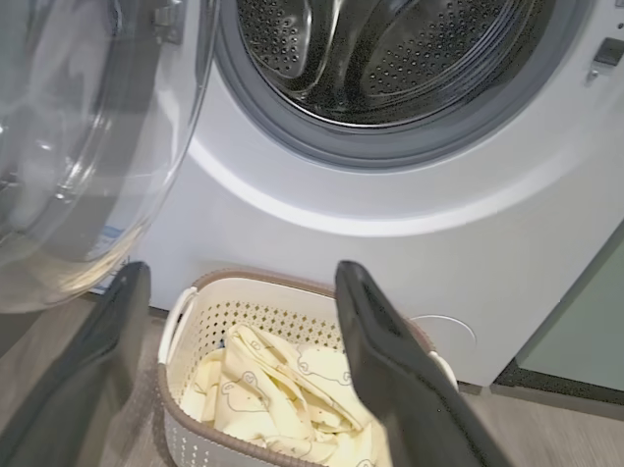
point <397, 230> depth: 0.567 m
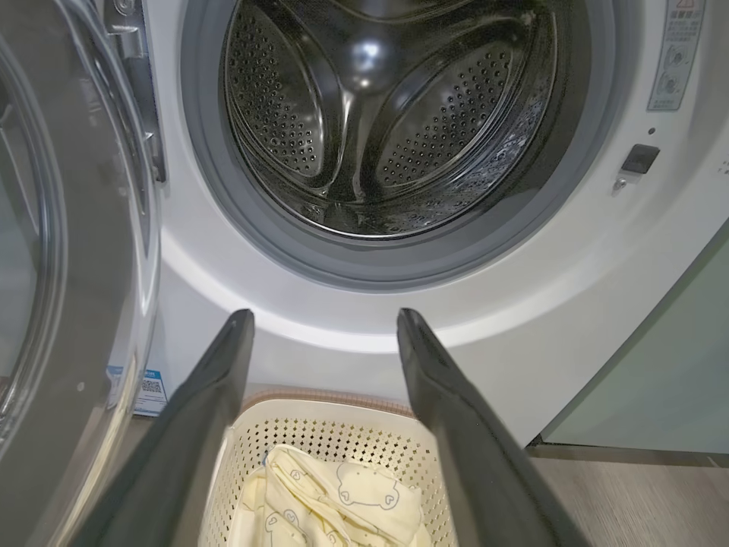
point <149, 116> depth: 0.272 m
